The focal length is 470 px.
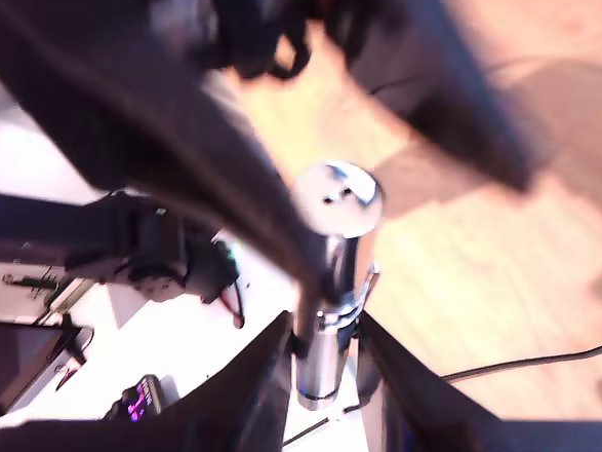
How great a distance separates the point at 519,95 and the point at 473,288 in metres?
0.16

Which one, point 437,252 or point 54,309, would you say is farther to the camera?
point 54,309

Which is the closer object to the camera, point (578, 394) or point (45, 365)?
point (578, 394)

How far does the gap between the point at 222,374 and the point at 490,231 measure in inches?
12.72

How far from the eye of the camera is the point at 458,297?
0.37m

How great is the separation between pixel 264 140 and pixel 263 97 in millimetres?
60

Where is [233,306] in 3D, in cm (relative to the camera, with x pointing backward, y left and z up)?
(-50.9, 7.3, -8.8)

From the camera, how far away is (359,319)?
11.9cm

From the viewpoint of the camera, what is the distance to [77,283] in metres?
1.35

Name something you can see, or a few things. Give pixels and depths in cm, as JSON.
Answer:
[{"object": "pointer", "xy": [334, 288], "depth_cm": 9.6}, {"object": "worktop", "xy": [514, 276], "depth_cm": 35.1}]

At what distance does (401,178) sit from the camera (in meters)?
0.43

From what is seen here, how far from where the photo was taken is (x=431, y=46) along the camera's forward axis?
9.8 centimetres

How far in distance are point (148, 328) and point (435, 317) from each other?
371mm

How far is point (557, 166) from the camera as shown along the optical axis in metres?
0.35

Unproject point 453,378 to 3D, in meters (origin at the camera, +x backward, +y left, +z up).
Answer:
(-0.359, -0.118, -0.118)

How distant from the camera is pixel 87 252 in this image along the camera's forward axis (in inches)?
15.14

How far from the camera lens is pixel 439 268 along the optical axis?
38.9cm

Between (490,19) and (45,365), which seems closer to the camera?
(490,19)
